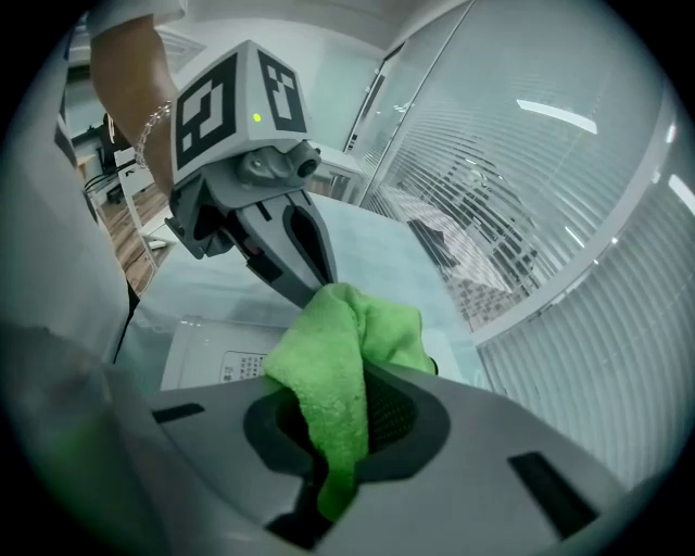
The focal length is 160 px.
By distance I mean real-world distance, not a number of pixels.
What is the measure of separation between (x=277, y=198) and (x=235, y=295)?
15.2 cm

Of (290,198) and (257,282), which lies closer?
(290,198)

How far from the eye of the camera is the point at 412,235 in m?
0.549

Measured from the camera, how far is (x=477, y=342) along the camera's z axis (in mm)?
303

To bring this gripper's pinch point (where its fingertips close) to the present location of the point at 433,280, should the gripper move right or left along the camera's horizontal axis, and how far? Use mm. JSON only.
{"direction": "right", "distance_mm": 231}

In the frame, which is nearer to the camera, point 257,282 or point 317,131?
point 257,282

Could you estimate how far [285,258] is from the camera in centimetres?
10.3

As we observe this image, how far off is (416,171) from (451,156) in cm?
20.6

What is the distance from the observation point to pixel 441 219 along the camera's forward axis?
0.496 meters

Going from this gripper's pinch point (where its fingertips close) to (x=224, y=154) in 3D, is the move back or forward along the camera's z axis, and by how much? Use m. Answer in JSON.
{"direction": "back", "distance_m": 0.051}

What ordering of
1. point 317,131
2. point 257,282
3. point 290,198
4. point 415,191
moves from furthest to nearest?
1. point 317,131
2. point 415,191
3. point 257,282
4. point 290,198

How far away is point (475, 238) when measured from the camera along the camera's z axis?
1.226 feet

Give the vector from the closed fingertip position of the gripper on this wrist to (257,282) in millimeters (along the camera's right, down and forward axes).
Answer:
(-124, -46, 110)

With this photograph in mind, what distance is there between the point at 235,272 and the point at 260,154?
0.617 ft

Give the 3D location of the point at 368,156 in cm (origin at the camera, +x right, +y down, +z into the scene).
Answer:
(15.1, -97.6, 114.1)

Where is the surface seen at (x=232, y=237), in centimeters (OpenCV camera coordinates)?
(-8.0, -2.8, 9.7)

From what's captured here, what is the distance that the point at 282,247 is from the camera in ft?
0.338

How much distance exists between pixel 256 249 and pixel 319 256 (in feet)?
0.184

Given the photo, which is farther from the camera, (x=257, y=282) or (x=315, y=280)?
(x=257, y=282)

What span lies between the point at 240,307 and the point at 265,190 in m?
0.155

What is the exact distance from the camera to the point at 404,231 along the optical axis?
541 millimetres

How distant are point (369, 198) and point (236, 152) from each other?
1.177 m

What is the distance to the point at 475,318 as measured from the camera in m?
0.333

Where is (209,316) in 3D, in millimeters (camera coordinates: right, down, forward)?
(-168, 46, 158)

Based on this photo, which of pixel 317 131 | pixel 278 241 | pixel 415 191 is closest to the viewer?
pixel 278 241

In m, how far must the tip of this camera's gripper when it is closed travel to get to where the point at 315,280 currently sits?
0.058

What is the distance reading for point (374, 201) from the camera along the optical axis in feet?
3.406
